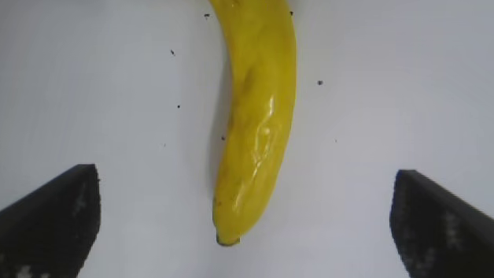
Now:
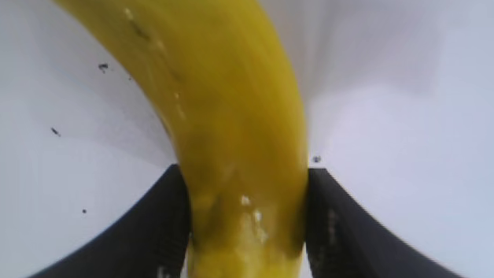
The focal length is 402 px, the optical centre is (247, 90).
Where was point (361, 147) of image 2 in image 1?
[348, 78]
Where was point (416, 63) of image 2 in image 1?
[383, 27]
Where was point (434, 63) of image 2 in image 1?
[393, 28]
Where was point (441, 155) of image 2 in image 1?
[397, 88]
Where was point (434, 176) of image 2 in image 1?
[392, 102]
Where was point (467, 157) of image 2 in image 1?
[413, 90]
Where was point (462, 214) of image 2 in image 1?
[410, 131]
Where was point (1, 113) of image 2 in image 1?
[137, 37]
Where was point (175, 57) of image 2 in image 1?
[253, 1]
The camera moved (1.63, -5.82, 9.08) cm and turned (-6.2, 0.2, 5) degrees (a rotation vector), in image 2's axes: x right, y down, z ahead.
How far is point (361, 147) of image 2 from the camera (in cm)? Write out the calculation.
In image 1: (348, 78)
Lens distortion: small
Corrected for the turn = (348, 78) rotated by (6.2, -0.2, -5) degrees = (344, 25)
Parallax in y = 25 − 147 = -122 px
Pixels from centre = 25 − 90 = -65 px
Depth = (focal length × move down − pixels from centre × move ahead) ÷ parallax = (402 × (-5.82) − (-65) × 9.08) ÷ (-122) = (-2339.64 − (-590.2)) ÷ (-122) = -1749.44 ÷ (-122) = 14.3 cm
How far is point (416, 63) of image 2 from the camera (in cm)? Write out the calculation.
In image 1: (383, 27)
Lens distortion: small
Corrected for the turn = (383, 27) rotated by (6.2, -0.2, -5) degrees = (377, -30)
Parallax in y = -30 − 63 = -93 px
Pixels from centre = -30 − 90 = -120 px
Depth = (focal length × move down − pixels from centre × move ahead) ÷ parallax = (402 × (-5.82) − (-120) × 9.08) ÷ (-93) = (-2339.64 − (-1089.6)) ÷ (-93) = -1250.04 ÷ (-93) = 13.4 cm
